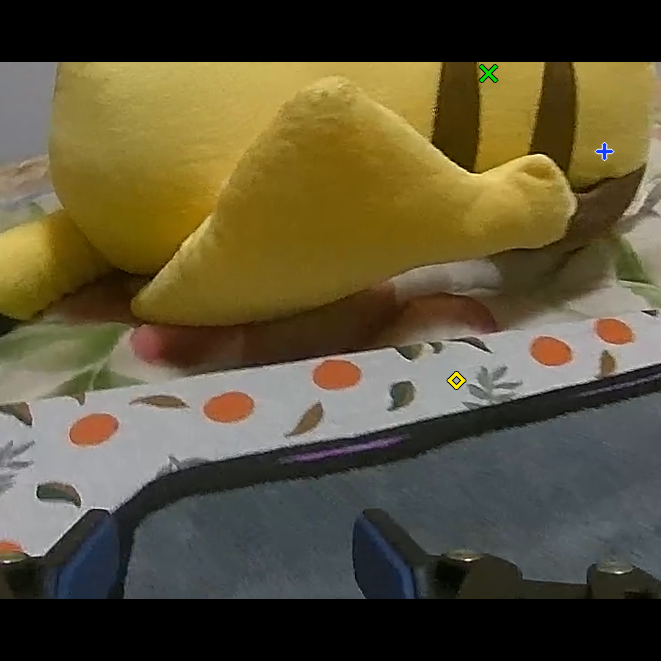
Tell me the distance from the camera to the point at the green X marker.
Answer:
35.7 cm
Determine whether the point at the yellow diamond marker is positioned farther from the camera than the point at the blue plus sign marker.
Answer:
no
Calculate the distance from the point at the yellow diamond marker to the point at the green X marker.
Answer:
17.9 cm
